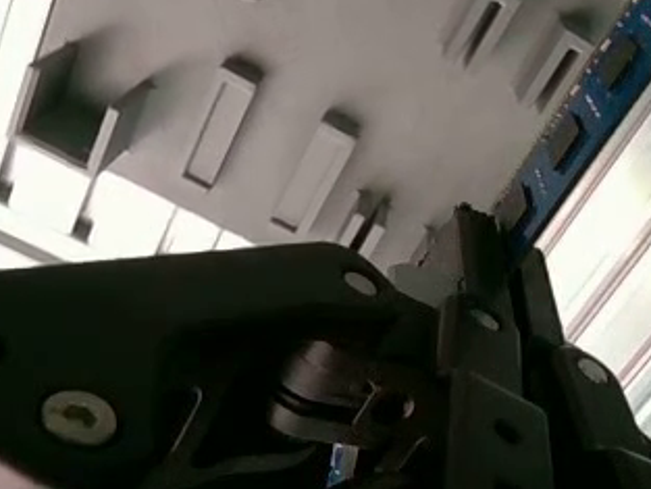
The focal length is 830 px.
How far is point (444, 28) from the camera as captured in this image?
346 mm

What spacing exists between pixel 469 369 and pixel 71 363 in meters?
0.052

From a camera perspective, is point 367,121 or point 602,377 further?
point 367,121

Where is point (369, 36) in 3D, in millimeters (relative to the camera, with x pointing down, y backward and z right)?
(-85, -352, 19)

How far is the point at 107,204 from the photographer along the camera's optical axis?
0.412 meters

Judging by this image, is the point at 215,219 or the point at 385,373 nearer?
the point at 385,373

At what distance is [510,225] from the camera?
0.158m

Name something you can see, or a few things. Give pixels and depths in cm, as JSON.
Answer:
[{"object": "ram stick", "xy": [629, 34], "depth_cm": 14.4}]

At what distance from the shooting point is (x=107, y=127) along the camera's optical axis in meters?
0.345

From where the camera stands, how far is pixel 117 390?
8.2 centimetres

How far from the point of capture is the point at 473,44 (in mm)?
337

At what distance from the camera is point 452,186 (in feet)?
1.229

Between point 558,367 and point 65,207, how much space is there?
0.332 meters

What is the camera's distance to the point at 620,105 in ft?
0.456

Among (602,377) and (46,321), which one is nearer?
(46,321)

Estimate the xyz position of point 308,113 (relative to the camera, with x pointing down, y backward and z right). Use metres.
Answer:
(-0.056, -0.369, -0.006)

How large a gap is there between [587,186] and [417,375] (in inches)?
11.17

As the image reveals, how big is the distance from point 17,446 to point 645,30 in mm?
119
